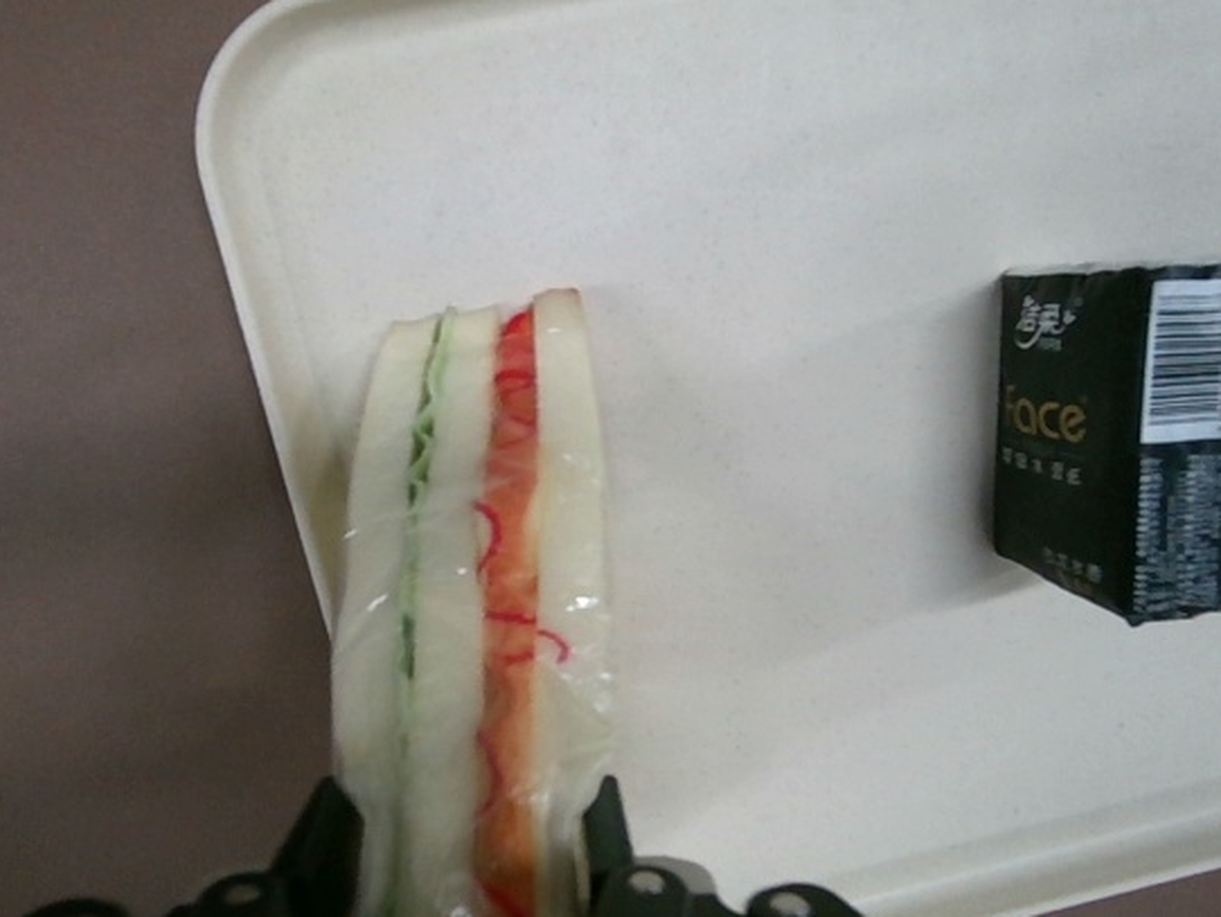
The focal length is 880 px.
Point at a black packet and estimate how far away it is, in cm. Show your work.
Location: (1123, 440)
Endpoints: (1113, 613), (1128, 268)
Size in pixels = √((1128 - 1113)² + (613 - 268)²) = 345 px
Physical size ≈ 6.9 cm
Distance = focal length · physical size / size in pixels = 880 · 6.9 / 345 = 17.6 cm
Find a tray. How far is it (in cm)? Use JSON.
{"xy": [809, 165], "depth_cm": 21.1}
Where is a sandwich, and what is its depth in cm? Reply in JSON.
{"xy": [467, 661], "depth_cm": 14.6}
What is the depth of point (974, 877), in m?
0.25
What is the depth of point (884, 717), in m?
0.24
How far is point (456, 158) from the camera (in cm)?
20.3
